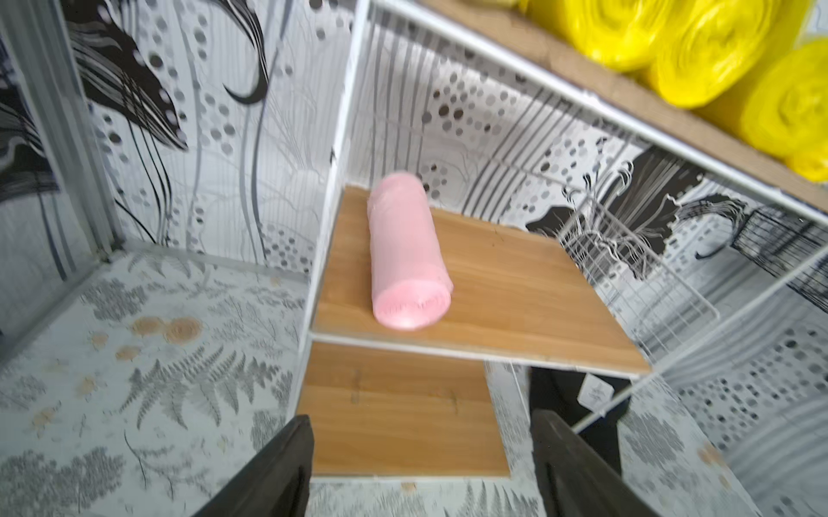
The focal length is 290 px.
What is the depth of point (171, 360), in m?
0.370
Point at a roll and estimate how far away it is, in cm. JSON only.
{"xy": [412, 286], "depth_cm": 19.4}
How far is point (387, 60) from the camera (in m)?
0.372
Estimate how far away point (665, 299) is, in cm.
70.3
